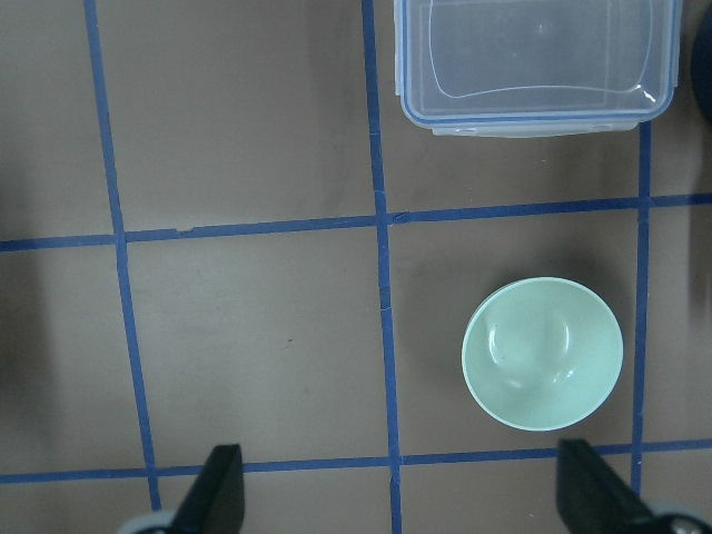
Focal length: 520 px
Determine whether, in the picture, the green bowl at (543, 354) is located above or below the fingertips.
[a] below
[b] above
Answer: [b]
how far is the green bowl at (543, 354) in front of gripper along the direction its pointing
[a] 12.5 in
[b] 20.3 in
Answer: [a]
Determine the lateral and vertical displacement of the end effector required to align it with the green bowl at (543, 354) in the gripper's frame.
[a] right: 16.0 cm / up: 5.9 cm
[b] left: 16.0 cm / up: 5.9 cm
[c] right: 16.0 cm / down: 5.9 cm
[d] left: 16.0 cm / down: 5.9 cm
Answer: [c]
